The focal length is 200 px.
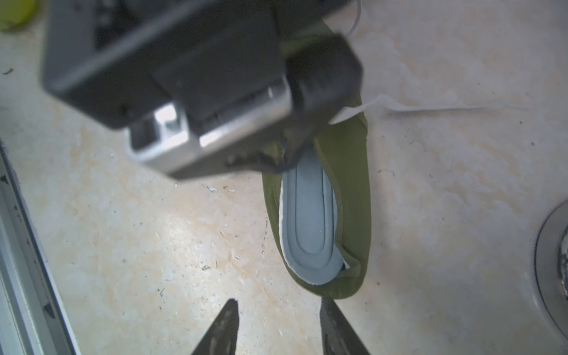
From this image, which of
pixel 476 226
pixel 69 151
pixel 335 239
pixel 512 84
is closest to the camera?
pixel 335 239

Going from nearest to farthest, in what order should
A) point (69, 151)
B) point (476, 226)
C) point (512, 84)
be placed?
1. point (476, 226)
2. point (512, 84)
3. point (69, 151)

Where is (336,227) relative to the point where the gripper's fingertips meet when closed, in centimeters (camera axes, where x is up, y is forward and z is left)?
(2.1, 6.2, -4.3)

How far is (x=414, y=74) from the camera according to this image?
221 millimetres

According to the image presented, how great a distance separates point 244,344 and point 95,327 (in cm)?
15.5

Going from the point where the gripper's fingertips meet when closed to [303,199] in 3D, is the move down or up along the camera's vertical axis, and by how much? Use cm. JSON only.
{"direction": "up", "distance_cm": 4.1}

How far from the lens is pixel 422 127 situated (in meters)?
0.210

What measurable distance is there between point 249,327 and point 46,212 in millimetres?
261

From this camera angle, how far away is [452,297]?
182 millimetres

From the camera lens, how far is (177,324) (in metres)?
0.197

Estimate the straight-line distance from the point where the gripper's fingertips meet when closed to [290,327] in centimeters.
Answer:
11.8

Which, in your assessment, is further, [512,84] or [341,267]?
[512,84]

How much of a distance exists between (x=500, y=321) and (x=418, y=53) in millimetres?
259

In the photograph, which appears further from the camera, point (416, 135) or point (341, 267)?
point (416, 135)

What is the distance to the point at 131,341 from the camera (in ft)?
0.648

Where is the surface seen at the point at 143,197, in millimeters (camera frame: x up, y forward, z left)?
(-11, 221, 152)

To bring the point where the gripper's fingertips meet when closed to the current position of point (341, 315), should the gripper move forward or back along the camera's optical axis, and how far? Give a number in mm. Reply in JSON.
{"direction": "back", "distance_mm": 18}

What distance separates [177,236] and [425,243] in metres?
0.249

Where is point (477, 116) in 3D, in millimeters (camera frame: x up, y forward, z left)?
(69, 208, -205)

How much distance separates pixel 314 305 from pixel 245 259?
0.079m

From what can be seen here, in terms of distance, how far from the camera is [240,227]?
20.7 centimetres

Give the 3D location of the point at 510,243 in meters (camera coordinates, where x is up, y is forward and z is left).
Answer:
(-0.049, 0.185, -0.214)

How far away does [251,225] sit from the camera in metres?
0.207

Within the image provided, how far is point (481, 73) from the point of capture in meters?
0.215

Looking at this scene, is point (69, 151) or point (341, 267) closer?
point (341, 267)

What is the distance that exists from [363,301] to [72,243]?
313mm

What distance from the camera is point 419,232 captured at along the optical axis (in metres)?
0.193
